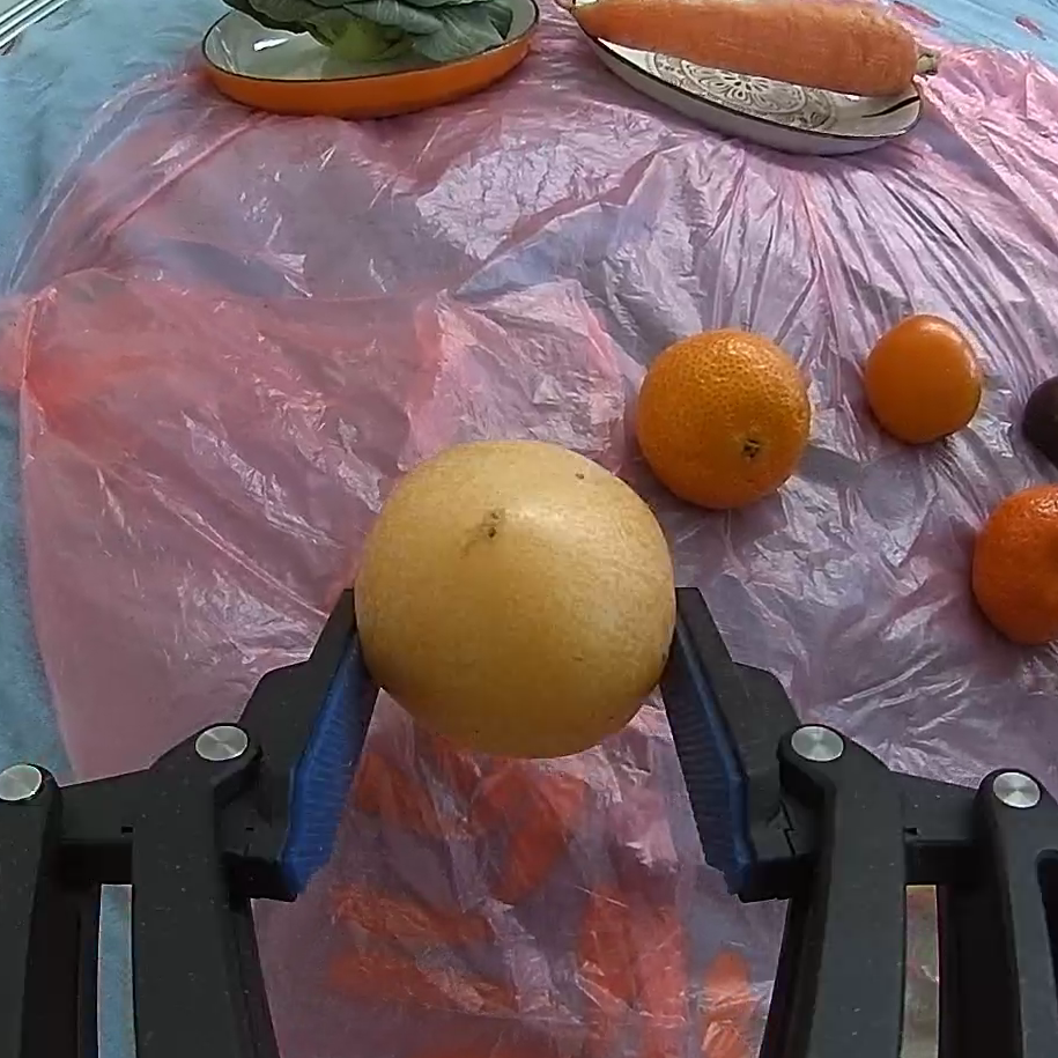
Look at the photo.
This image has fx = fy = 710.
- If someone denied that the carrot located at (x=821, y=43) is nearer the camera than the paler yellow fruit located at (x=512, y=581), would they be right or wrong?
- right
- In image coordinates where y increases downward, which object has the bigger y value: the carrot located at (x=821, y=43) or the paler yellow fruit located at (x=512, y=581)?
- the paler yellow fruit
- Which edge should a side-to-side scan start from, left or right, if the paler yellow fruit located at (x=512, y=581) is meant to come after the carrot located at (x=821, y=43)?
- right
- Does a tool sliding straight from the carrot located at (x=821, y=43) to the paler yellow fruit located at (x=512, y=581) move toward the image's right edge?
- no
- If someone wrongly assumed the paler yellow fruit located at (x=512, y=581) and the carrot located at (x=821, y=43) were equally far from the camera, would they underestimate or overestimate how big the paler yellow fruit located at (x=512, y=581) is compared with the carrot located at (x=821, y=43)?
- overestimate
